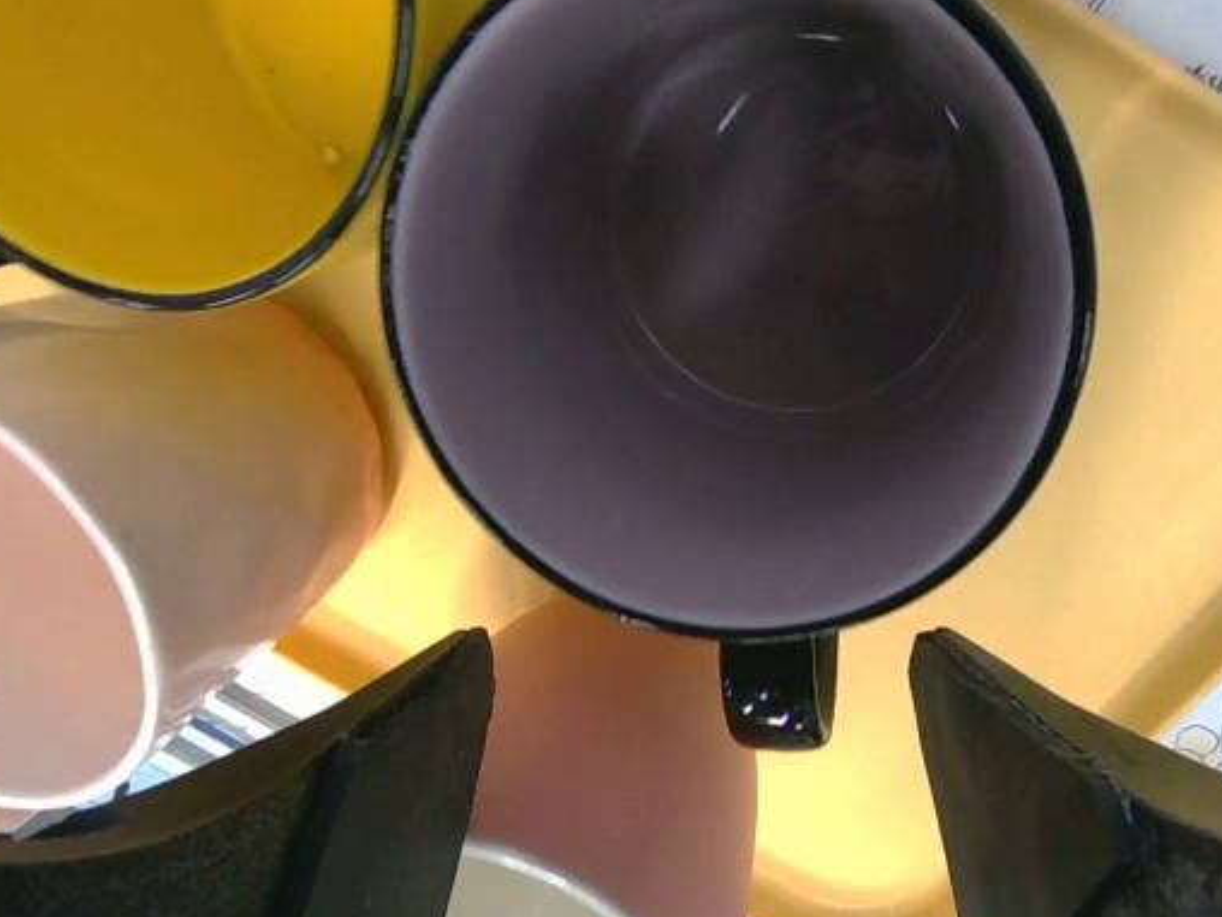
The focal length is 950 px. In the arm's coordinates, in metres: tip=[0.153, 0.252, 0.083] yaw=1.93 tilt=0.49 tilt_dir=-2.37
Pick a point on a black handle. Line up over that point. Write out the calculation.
Black handle: at (780, 684)
Spot straight below the gripper: (701, 648)
Offset right in the image ≈ 0.012 m
Offset up in the image ≈ -0.005 m
Image right, in the arm's axes = (cos(yaw), sin(yaw)) = (cos(1.93), sin(1.93)) = (-0.352, 0.936)
Image up, in the arm's axes = (-sin(yaw), cos(yaw)) = (-0.936, -0.352)
Move = offset right * image right + offset up * image up = 0.012 * (-0.352, 0.936) + (-0.005) * (-0.936, -0.352) = (0.000, 0.013) m
Target = tip + move = (0.153, 0.252) + (0.000, 0.013) = (0.153, 0.265) m
Length of the move = sqrt(0.000^2 + 0.013^2) = 0.013 m
Lined up before the move (within 0.02 m)? 0.013 < 0.02, so yes
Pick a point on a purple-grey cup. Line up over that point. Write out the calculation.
Purple-grey cup: at (732, 282)
Spot straight below the gripper: (701, 648)
Offset right in the image ≈ -0.008 m, after correcting for the viewing angle (in raw pixels, the point is right of the landing spot)
Offset up in the image ≈ 0.046 m
Image right, in the arm's axes = (cos(yaw), sin(yaw)) = (cos(1.93), sin(1.93)) = (-0.352, 0.936)
Image up, in the arm's axes = (-sin(yaw), cos(yaw)) = (-0.936, -0.352)
Move = offset right * image right + offset up * image up = -0.008 * (-0.352, 0.936) + 0.046 * (-0.936, -0.352) = (-0.040, -0.024) m
Target = tip + move = (0.153, 0.252) + (-0.040, -0.024) = (0.113, 0.228) m
Length of the move = sqrt((-0.040)^2 + (-0.024)^2) = 0.047 m
Lined up before the move (within 0.02 m)? 0.047 >= 0.02, so no
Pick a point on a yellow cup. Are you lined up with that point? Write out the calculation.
Yellow cup: at (145, 90)
Spot straight below the gripper: (701, 648)
Offset right in the image ≈ -0.112 m
Offset up in the image ≈ 0.081 m
Image right, in the arm's axes = (cos(yaw), sin(yaw)) = (cos(1.93), sin(1.93)) = (-0.352, 0.936)
Image up, in the arm's axes = (-sin(yaw), cos(yaw)) = (-0.936, -0.352)
Move = offset right * image right + offset up * image up = -0.112 * (-0.352, 0.936) + 0.081 * (-0.936, -0.352) = (-0.036, -0.133) m
Target = tip + move = (0.153, 0.252) + (-0.036, -0.133) = (0.117, 0.119) m
Length of the move = sqrt((-0.036)^2 + (-0.133)^2) = 0.138 m
Lined up (within 0.02 m)? 0.138 >= 0.02, so no
